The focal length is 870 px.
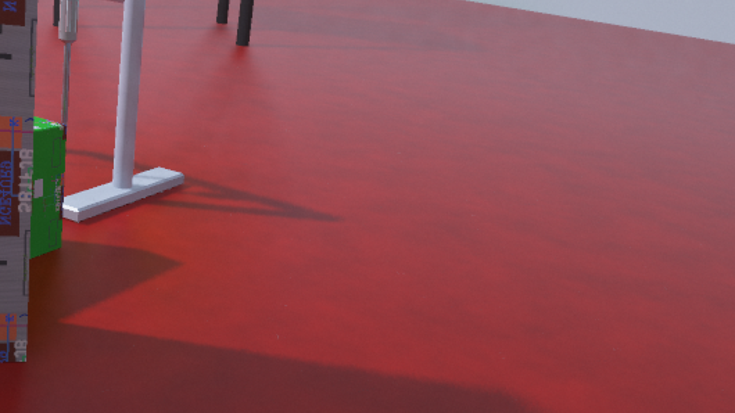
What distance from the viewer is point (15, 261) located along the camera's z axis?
1.435 ft

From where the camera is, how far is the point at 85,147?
2.928 feet

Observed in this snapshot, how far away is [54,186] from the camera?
598mm

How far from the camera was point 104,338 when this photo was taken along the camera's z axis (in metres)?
0.500

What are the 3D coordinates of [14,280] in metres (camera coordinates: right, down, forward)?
(-0.187, 0.039, 0.440)

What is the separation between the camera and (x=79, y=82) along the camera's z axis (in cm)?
121.5

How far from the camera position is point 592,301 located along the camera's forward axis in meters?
0.700

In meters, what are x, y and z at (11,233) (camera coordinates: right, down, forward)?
(-0.184, 0.014, 0.432)

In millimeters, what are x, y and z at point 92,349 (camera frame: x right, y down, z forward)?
(-159, 83, 485)

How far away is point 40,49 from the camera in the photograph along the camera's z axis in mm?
1435

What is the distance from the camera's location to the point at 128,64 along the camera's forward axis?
2.327 feet

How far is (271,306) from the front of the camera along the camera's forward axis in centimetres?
58.5
